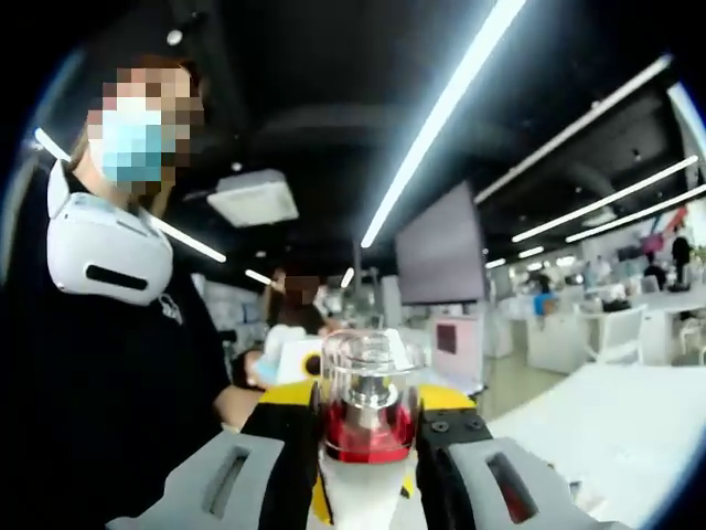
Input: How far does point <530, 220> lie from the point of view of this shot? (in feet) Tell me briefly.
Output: 13.1 feet or so.
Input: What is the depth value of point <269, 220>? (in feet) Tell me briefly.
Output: About 9.4 feet.
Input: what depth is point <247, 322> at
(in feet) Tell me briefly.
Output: 16.7 feet.
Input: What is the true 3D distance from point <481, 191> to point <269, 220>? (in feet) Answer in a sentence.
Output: My estimate is 10.6 feet.
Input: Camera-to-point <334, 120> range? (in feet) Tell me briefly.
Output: Roughly 6.1 feet from the viewpoint.
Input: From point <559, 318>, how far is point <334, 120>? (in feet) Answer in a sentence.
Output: That's roughly 10.5 feet.
